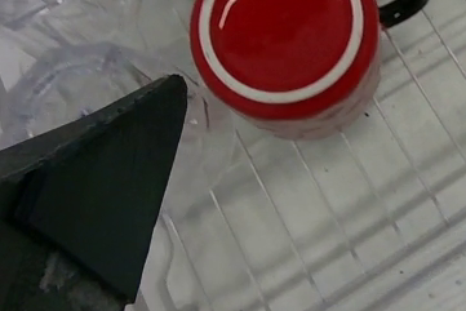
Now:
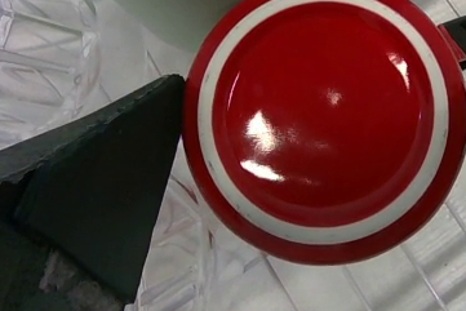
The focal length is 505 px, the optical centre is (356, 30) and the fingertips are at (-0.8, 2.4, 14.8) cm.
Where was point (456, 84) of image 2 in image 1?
[370, 13]
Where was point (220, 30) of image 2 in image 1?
out of view
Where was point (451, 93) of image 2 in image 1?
[366, 20]
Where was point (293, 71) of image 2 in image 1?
[267, 0]
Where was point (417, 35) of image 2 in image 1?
out of view
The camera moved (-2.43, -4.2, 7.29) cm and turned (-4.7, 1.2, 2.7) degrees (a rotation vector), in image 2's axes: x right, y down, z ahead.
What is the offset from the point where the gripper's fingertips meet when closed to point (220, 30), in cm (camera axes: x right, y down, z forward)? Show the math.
Same point in image 1: out of view, so can't triangulate
Depth ~ 14.2 cm
Right of the camera = (x - centre x) * depth / focal length = (220 - 356) * 14.2 / 505 = -3.8 cm
Down from the camera = (y - centre y) * depth / focal length = (30 - 30) * 14.2 / 505 = 0.0 cm
Offset = (right, down, depth) - fingertips = (-3.8, 0.0, 14.2) - (-0.8, 2.4, 14.8) = (-3.0, -2.4, -0.6) cm
Would closing now pinch that exact spot? no
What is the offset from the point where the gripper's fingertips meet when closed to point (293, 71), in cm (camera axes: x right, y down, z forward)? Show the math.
Same point in image 1: (267, 0)
Lens distortion: small
Corrected for the turn = (267, 0) rotated by (4.7, -1.2, -2.7) degrees = (253, -38)
Disparity in y = -38 - 71 = -109 px
Pixels from centre = -38 - 30 = -68 px
Depth = (focal length * move down - pixels from centre * move ahead) / disparity = (505 * (-4.2) - (-68) * 7.29) / (-109) = (-2121 - (-495.72)) / (-109) = -1625.28 / (-109) = 14.9 cm
Right of the camera = (x - centre x) * depth / focal length = (293 - 356) * 14.9 / 505 = -1.9 cm
Down from the camera = (y - centre y) * depth / focal length = (71 - 30) * 14.9 / 505 = 1.2 cm
Offset = (right, down, depth) - fingertips = (-1.9, 1.2, 14.9) - (-0.8, 2.4, 14.8) = (-1.1, -1.2, 0.1) cm
Would closing now pinch that exact spot? maybe
